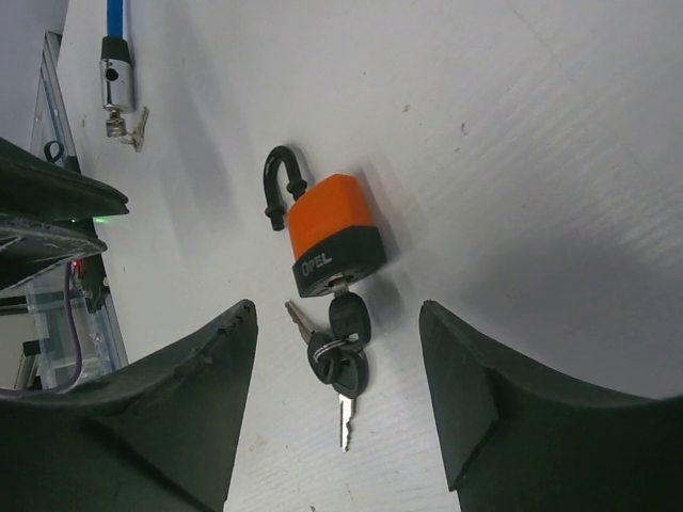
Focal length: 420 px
Along the approach vector, what's the offset from the TCP to the lock at (x=337, y=248) (m)? Number only.
0.027

Give the distance from the end effector fingertips to the key at (x=349, y=384). Report lengths in m. Number only.
0.059

